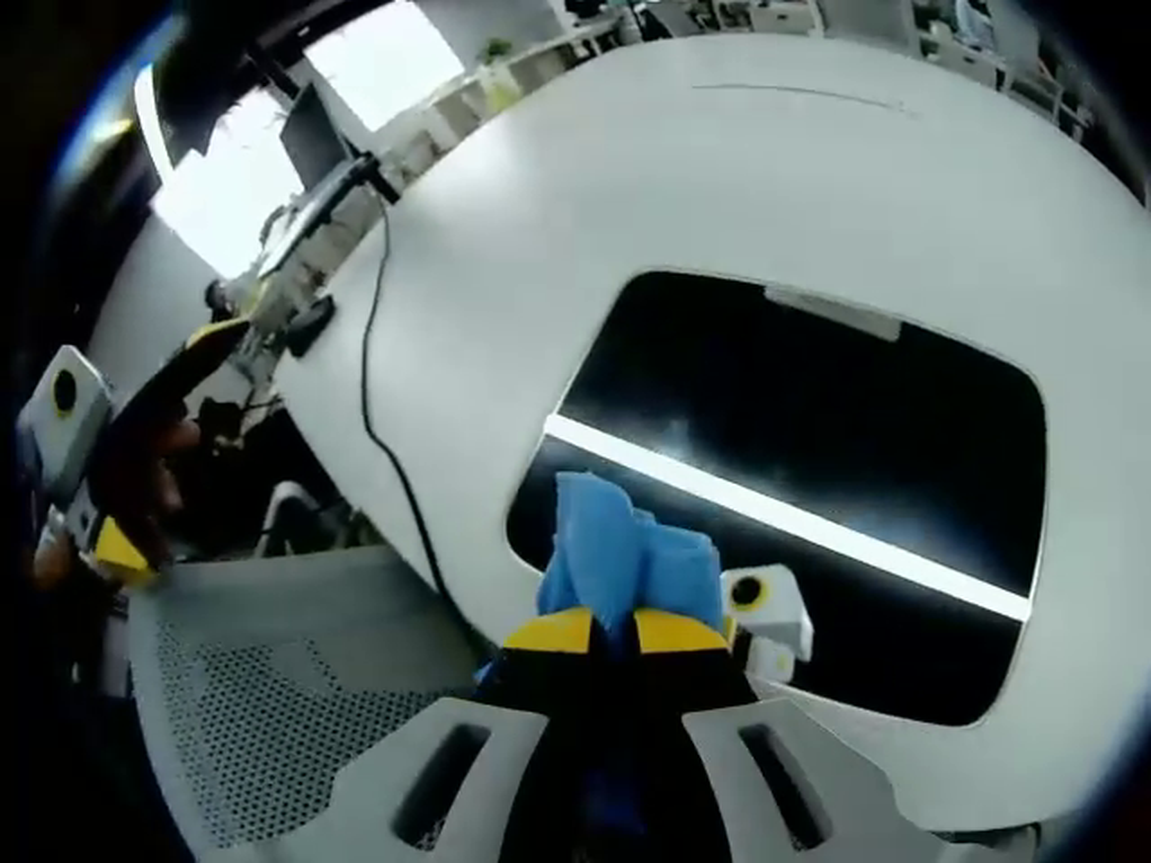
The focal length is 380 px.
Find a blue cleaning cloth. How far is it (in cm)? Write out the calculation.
Location: (621, 561)
Endpoints: (554, 547), (720, 573)
Span in pixels = √((720 − 554)² + (573 − 547)²) = 168 px
Physical span ≈ 5.4 cm
Depth = focal length × physical span / span in pixels = 380 × 5.4 / 168 = 12.2 cm
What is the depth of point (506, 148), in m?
0.397
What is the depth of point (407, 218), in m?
0.418
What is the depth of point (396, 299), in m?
0.306
